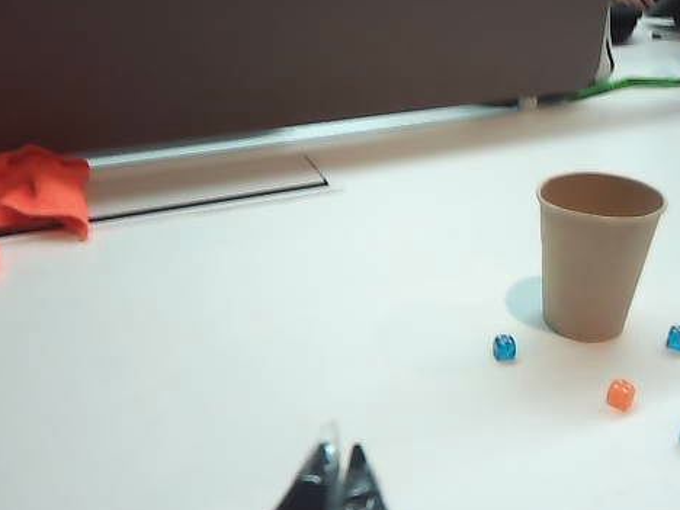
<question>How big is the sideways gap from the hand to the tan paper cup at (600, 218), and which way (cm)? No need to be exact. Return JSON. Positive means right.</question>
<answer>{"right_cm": 12}</answer>
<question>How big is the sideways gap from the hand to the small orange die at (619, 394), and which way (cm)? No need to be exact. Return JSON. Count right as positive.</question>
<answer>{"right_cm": 13}</answer>
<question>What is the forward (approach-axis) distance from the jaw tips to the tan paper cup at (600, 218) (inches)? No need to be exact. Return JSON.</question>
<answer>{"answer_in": 10}</answer>
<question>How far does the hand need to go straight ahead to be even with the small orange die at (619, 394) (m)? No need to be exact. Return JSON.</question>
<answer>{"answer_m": 0.20}</answer>
